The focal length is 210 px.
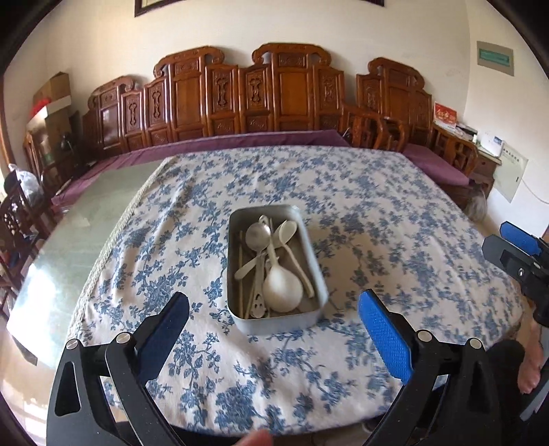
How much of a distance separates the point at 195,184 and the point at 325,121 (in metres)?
1.088

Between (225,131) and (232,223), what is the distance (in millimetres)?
1141

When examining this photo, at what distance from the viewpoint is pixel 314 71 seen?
106.2 cm

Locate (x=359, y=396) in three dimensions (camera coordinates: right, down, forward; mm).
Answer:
(105, 199, 185)

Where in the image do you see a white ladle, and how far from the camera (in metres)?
(283,288), 0.276 metres

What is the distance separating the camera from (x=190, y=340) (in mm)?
245

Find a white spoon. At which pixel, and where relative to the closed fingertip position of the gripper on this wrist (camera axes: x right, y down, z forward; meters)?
(288, 230), offset (0.026, -0.040, 0.245)

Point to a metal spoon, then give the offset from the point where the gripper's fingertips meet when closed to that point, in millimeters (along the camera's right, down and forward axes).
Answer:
[258,235], offset (-26, -31, 222)

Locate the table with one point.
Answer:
(86, 233)

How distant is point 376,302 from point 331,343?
7.40 inches

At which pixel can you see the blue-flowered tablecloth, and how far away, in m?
(377, 220), 0.429 m

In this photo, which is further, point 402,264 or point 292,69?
point 292,69

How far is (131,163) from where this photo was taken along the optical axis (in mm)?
1041

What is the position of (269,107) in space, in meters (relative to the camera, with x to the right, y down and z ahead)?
(-0.028, -0.813, 1.193)

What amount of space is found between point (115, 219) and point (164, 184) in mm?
183

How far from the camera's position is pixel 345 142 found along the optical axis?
1.104 metres

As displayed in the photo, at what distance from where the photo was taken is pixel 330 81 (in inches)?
43.41

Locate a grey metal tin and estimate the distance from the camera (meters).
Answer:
(316,264), 0.282 meters

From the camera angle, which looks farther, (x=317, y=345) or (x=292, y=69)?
(x=292, y=69)

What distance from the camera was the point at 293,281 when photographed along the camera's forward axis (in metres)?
0.284

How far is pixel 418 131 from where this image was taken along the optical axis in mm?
1226

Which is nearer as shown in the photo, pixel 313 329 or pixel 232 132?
pixel 313 329

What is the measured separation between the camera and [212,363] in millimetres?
224
